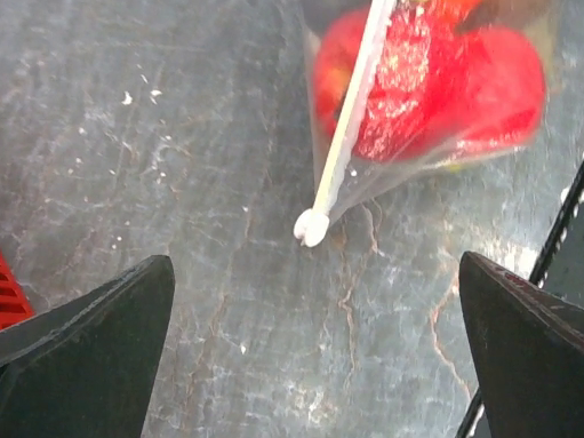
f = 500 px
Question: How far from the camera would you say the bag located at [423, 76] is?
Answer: 0.220m

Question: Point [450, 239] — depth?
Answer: 0.362m

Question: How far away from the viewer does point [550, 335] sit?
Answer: 0.088m

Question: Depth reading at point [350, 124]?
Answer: 0.212m

